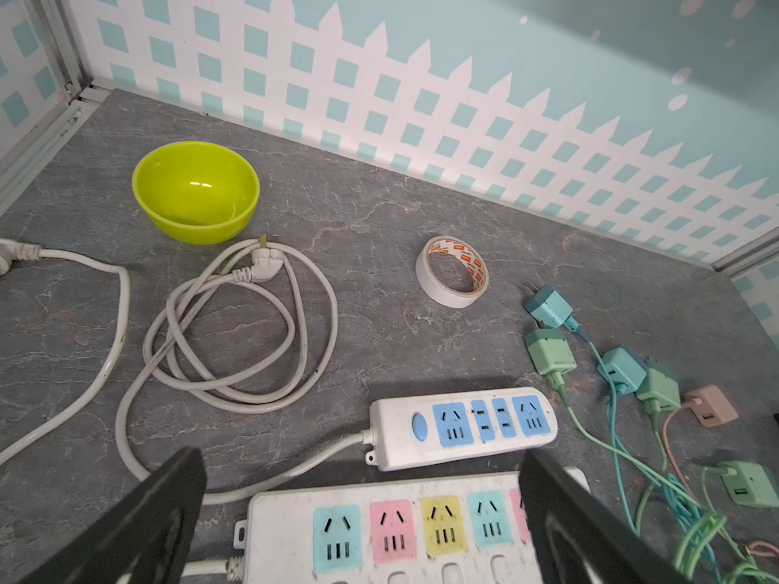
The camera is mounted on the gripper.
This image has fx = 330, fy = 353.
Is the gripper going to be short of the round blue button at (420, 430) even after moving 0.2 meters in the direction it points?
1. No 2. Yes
1.
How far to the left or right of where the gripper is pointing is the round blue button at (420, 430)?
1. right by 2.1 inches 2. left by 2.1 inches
1.
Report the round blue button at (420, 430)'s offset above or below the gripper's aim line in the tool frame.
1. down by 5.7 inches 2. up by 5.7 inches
1.
